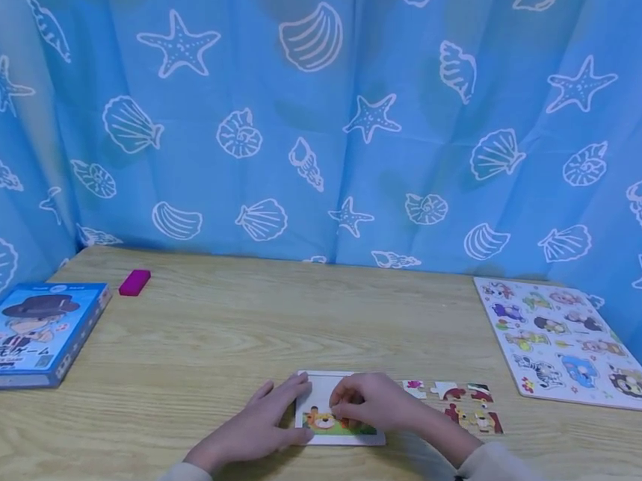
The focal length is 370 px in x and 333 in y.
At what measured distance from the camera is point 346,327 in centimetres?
60.9

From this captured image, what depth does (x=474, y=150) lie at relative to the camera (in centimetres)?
62.2

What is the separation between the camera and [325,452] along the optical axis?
0.426 metres

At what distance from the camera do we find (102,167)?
0.657m

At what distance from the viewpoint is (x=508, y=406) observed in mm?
496

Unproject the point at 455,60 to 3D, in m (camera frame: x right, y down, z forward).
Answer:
(0.198, -0.293, 0.542)

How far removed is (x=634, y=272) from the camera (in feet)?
2.124

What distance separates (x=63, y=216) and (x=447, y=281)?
2.502ft

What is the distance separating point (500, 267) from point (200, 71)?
2.258ft

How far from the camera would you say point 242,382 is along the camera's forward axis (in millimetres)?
502

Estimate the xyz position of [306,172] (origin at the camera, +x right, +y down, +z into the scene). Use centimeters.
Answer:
(-2.5, -13.1, 64.8)

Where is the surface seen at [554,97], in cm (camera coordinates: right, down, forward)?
(37.3, -25.3, 58.1)

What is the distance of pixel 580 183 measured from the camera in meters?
0.659

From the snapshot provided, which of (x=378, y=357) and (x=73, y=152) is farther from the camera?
(x=73, y=152)

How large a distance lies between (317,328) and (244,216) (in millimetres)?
270

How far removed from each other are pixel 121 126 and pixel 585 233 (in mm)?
856

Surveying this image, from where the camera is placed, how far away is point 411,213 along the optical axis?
687mm

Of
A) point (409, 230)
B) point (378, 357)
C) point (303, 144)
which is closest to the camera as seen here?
point (378, 357)

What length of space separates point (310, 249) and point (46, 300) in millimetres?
436

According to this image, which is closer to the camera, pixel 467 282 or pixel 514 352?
pixel 514 352

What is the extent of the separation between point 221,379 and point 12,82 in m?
0.588

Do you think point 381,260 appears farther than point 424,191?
Yes

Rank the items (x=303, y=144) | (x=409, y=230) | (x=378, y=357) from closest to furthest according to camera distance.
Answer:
(x=378, y=357), (x=303, y=144), (x=409, y=230)
